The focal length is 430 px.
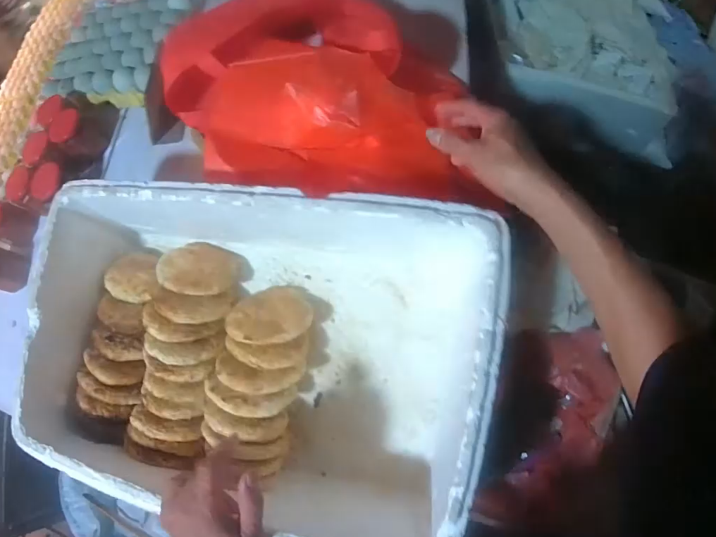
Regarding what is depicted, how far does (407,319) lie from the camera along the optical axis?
0.533 meters

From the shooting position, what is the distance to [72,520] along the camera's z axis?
69.7 centimetres

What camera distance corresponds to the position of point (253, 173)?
0.480 m

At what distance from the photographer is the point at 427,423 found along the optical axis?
1.631ft

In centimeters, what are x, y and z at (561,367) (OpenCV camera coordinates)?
(27.6, 12.7, 52.5)

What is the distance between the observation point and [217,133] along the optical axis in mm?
489

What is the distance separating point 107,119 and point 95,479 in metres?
0.610

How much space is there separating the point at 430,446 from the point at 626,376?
0.850 ft

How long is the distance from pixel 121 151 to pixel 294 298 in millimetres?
421

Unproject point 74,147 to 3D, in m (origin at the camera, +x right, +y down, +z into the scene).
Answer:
(-0.460, -0.208, 0.585)

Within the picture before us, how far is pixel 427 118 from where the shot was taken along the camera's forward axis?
1.630ft

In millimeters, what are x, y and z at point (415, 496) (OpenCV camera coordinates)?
(76, 264, 456)

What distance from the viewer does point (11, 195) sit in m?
0.558

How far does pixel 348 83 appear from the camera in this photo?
473mm

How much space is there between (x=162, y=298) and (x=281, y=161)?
0.217 m

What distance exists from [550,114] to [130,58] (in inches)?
34.82

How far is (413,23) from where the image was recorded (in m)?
0.666
